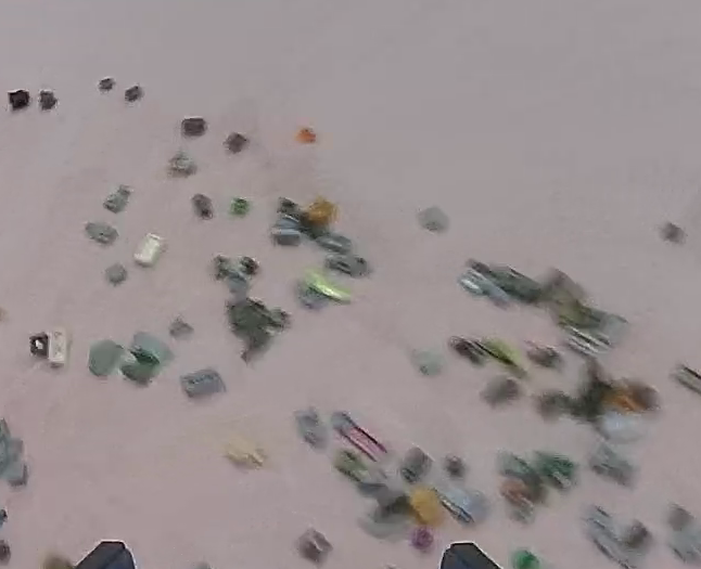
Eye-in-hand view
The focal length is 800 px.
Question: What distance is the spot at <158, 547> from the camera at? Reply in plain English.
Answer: The range from the camera to the spot at <158, 547> is 311 mm.

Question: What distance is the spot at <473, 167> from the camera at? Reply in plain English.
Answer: The range from the camera to the spot at <473, 167> is 414 mm.

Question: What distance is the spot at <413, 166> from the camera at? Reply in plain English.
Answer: The range from the camera to the spot at <413, 166> is 415 mm.

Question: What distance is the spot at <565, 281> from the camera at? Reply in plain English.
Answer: The range from the camera to the spot at <565, 281> is 375 mm.

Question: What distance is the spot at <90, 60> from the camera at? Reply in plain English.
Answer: The range from the camera to the spot at <90, 60> is 480 mm.

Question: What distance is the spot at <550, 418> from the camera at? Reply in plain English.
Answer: The range from the camera to the spot at <550, 418> is 337 mm.

